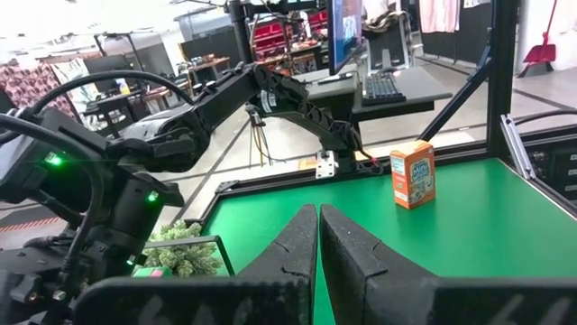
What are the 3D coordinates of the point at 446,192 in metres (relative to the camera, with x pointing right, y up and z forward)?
(0.332, -0.058, 0.620)

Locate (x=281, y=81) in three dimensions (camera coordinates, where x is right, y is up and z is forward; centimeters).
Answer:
(-1.5, 13.4, 46.8)

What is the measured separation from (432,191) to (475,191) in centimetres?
8.9

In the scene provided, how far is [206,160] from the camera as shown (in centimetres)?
374.9

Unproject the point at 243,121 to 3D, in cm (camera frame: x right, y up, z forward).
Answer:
(-79.7, 74.2, 493.5)

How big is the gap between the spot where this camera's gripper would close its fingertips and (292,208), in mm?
602

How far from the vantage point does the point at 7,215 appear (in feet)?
11.763

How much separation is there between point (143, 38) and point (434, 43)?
5.199 meters

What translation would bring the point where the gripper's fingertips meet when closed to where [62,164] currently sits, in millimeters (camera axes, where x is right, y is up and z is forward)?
(-186, 20, 113)

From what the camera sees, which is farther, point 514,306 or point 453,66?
point 453,66

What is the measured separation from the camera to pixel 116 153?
265 mm

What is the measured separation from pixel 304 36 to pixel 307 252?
5.079 metres

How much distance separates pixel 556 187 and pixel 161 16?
18.895ft

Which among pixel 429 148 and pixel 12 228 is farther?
pixel 12 228

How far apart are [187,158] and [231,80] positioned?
142mm

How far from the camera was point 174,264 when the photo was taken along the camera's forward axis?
43.2 centimetres

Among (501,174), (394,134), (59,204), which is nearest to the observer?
(59,204)

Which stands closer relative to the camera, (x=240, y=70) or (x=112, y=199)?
(x=112, y=199)

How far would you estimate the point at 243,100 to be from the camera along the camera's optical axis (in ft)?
1.340

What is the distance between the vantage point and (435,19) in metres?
4.997

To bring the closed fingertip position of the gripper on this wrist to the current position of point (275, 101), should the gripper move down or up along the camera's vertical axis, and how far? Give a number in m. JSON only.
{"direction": "up", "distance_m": 0.128}

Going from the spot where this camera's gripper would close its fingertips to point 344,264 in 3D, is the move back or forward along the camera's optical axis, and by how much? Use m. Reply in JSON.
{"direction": "back", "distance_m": 0.039}

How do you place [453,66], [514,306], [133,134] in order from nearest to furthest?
[514,306] → [133,134] → [453,66]

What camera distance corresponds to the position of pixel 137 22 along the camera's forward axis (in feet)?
16.082

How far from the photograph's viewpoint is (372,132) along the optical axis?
326.0 centimetres

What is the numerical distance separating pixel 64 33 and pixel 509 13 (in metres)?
6.130

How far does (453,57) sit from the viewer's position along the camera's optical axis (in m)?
5.102
